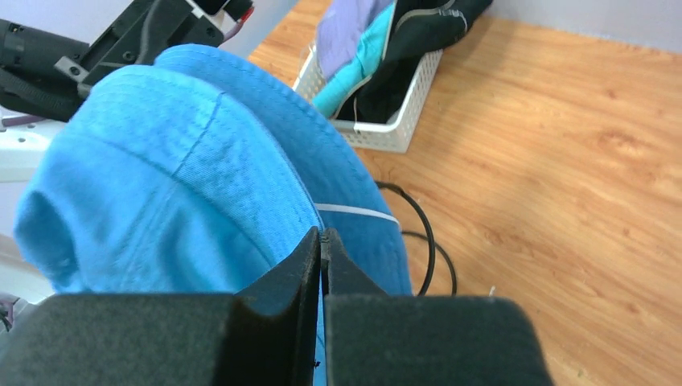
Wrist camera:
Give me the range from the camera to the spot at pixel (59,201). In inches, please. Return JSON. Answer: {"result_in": 6.2}
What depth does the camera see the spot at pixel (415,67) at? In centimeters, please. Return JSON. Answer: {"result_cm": 50.5}
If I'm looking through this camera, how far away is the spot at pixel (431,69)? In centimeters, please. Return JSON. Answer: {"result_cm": 56.5}
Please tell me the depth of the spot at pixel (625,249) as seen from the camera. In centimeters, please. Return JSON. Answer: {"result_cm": 37.8}
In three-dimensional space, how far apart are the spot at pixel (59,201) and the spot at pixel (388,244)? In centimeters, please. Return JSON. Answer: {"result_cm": 15.9}
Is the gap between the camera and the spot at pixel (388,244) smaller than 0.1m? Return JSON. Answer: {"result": false}
